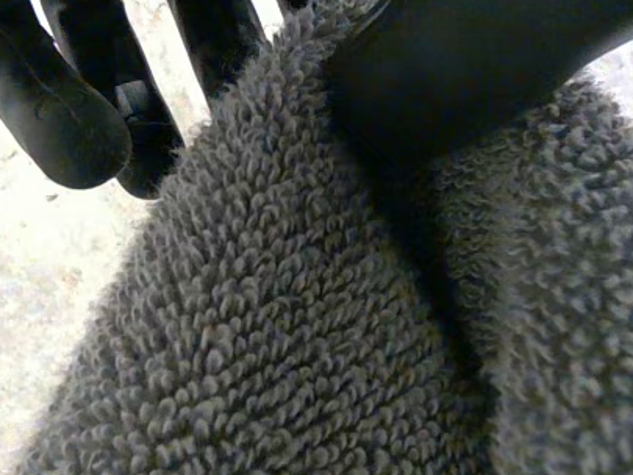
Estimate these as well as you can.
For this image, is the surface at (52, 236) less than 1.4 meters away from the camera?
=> yep
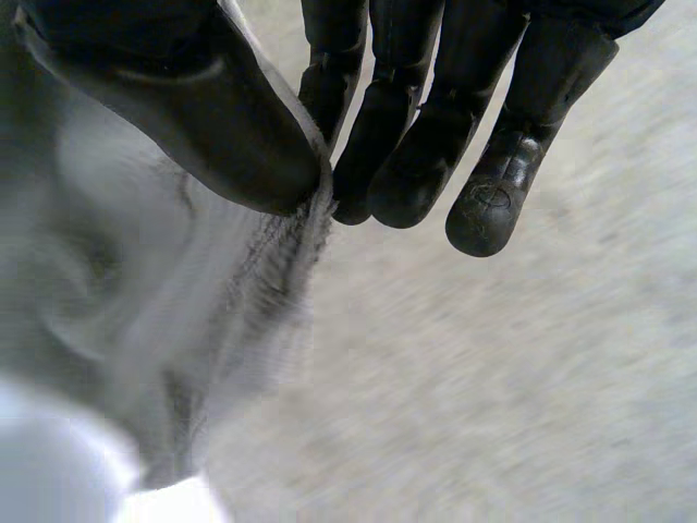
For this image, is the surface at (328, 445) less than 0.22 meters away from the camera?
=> nope
